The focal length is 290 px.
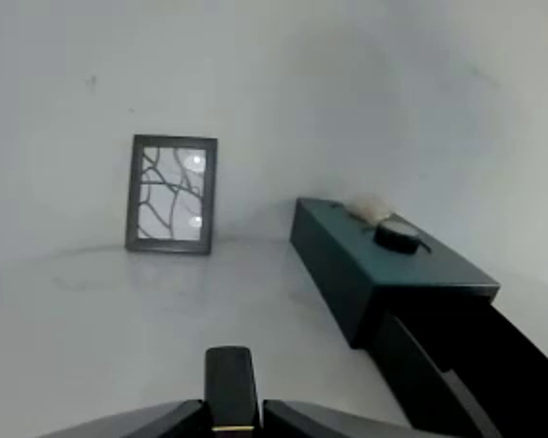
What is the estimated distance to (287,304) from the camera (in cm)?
29.4

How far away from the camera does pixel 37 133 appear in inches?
12.94

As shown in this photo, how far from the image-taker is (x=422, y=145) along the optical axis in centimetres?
44.8

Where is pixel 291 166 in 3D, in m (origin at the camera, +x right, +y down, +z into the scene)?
(0.025, -0.076, 0.421)

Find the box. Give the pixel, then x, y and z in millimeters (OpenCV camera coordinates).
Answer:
[391, 273], at (99, 44, 238)

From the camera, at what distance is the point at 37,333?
0.187m

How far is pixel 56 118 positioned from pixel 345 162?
0.413 metres

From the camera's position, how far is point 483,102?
0.444 m

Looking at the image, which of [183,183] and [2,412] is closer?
[2,412]

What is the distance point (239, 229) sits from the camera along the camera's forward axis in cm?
43.2

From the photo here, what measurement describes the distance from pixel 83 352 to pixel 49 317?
6.3 centimetres

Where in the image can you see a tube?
(229, 377)

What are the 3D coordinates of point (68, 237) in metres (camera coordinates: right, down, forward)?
(-0.310, 0.020, 0.377)

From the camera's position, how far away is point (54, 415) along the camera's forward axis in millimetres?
126

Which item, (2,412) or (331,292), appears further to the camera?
(331,292)

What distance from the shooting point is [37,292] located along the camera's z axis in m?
0.237

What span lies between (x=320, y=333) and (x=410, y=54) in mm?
411

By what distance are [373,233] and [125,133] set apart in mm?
338

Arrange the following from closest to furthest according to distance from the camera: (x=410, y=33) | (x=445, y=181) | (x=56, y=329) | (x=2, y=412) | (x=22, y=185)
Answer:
1. (x=2, y=412)
2. (x=56, y=329)
3. (x=22, y=185)
4. (x=410, y=33)
5. (x=445, y=181)
